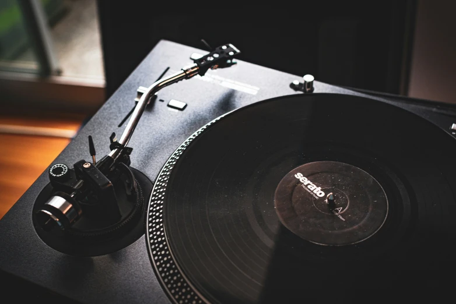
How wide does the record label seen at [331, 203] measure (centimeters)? 9.9 cm
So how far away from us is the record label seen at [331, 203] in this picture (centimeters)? 63.9 cm
